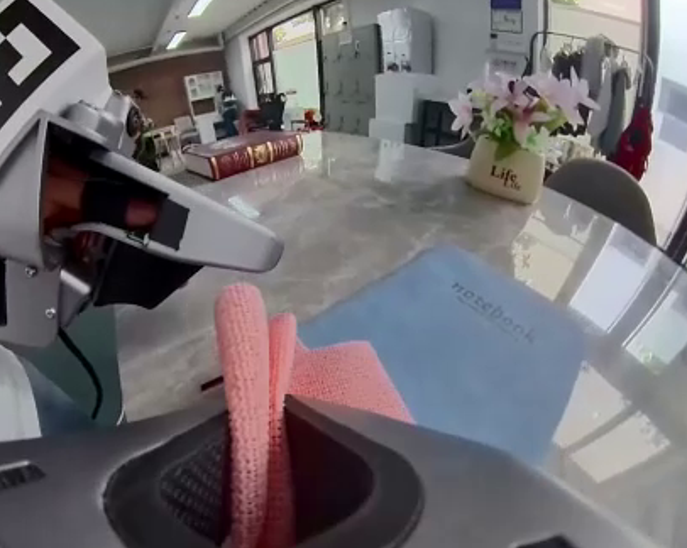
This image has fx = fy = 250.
Depth-wise, which is further back, point (x=158, y=413) or point (x=70, y=207)?
1: point (x=70, y=207)
2: point (x=158, y=413)
-> 2
I want to know how far point (x=356, y=54) is from the camera.
1: 99.5in
2: 184.2in
-> 1
Tell me how much more distant point (x=247, y=43) is than point (x=493, y=229).
1: 145.0in
2: 315.0in
3: 684.0in
4: 66.8in
-> 1
Judging by depth only, is point (x=439, y=119) nearer to the viewer than point (x=400, y=362)?
1: No
2: Yes
-> 1
